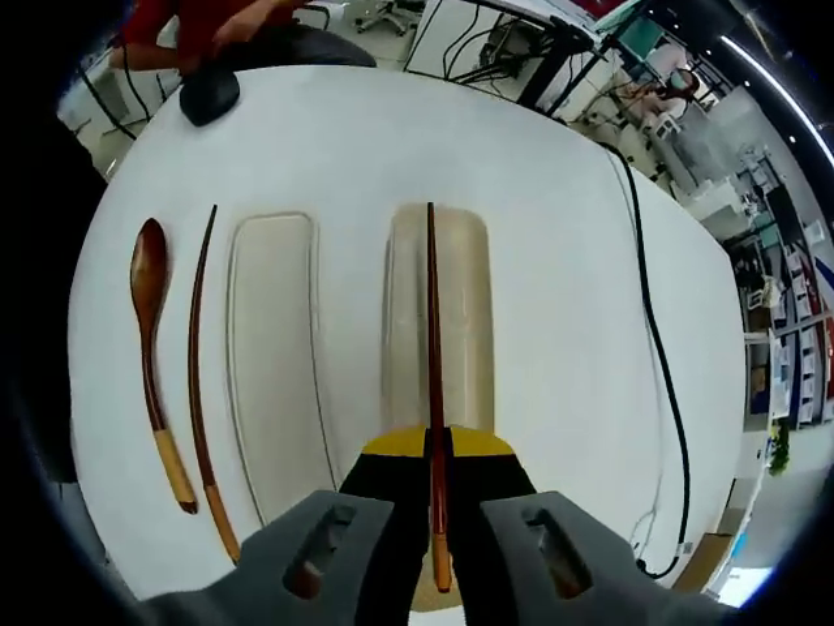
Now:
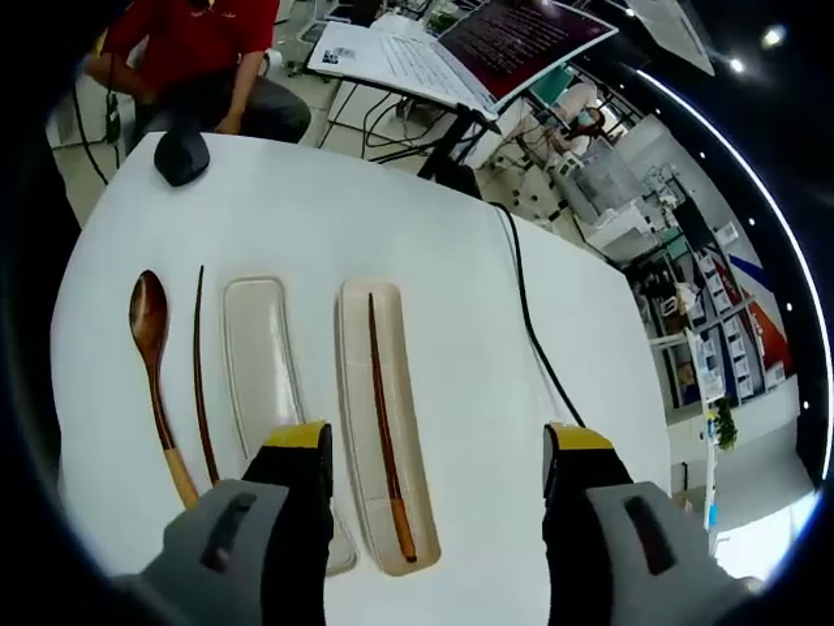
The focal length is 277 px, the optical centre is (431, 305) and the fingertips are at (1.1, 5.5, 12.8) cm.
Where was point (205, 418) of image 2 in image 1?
[199, 390]
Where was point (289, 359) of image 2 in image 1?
[310, 312]
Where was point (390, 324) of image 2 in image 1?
[470, 270]
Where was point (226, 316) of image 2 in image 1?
[234, 262]
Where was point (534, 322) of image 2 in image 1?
[651, 296]
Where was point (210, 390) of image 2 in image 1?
[206, 356]
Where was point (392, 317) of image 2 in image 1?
[475, 262]
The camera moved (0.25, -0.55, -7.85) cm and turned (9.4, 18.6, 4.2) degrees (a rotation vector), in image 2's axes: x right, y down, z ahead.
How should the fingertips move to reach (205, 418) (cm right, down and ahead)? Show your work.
Same point in image 1: (199, 390)
Lens distortion: too large to triangulate
Depth by eye ~ 13.2 cm
Right of the camera ~ -15.7 cm
Down from the camera ~ 7.9 cm
From the fingertips = (right, down, depth) - fingertips = (-15.7, 7.9, 13.2) - (1.1, 5.5, 12.8) = (-16.8, 2.4, 0.4) cm
If I closed now, would that point be between the fingertips? no
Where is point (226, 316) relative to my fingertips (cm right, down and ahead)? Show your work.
Same point in image 1: (234, 262)
Lens distortion: significant, but it mostly cancels in the depth
Without the rotation = (234, 262) rotated by (-9.4, -18.6, -4.2) degrees = (51, 325)
Disparity in x = 51 - 226 = -175 px
Pixels from centre = 51 - 431 = -380 px
Depth = (focal length * move right - pixels from centre * move ahead) / disparity = (277 * 0.25 - (-380) * (-7.85)) / (-175) = (69.25 - 2983) / (-175) = -2913.75 / (-175) = 16.6 cm
Right of the camera ~ -15.4 cm
Down from the camera ~ 0.8 cm
From the fingertips = (right, down, depth) - fingertips = (-15.4, 0.8, 16.6) - (1.1, 5.5, 12.8) = (-16.5, -4.7, 3.8) cm
If I closed now, would that point be between the fingertips? no
